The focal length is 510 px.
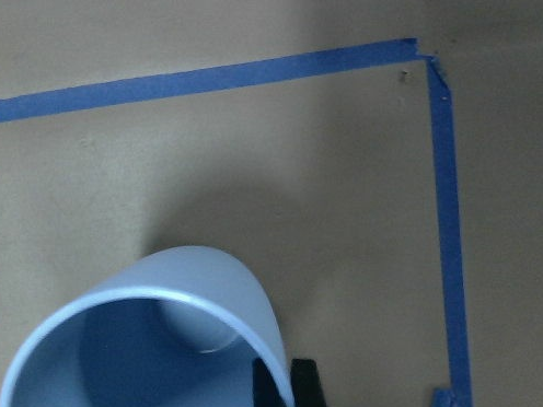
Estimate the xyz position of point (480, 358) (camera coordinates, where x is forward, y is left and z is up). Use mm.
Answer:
(249, -101, -75)

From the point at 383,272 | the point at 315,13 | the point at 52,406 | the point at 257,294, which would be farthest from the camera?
the point at 383,272

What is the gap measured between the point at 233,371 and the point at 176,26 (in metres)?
0.150

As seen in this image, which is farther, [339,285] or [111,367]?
[339,285]

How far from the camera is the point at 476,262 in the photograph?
240mm

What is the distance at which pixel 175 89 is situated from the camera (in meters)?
0.218

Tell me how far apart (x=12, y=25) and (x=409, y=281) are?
0.687 ft

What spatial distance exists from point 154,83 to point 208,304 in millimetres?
118

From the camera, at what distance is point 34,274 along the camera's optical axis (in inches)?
9.09

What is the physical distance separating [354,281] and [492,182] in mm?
77

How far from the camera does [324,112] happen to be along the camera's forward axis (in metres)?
0.223

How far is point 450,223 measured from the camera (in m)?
0.236

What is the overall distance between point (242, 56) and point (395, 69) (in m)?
0.066

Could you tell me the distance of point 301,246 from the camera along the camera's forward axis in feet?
0.769

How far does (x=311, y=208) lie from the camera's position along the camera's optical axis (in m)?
0.231

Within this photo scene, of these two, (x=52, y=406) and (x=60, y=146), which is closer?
(x=52, y=406)

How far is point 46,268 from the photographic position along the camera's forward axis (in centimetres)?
23.1

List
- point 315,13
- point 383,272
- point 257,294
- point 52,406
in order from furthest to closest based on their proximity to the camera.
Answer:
point 383,272 → point 315,13 → point 257,294 → point 52,406

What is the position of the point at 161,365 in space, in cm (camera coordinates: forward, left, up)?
(21.7, 4.7, -7.0)

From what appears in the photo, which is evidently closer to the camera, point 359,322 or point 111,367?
point 111,367

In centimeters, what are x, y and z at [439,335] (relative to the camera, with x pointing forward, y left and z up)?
(24.6, -8.0, -6.3)

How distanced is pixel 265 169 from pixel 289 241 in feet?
0.116

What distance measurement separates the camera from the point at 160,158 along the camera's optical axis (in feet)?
0.733
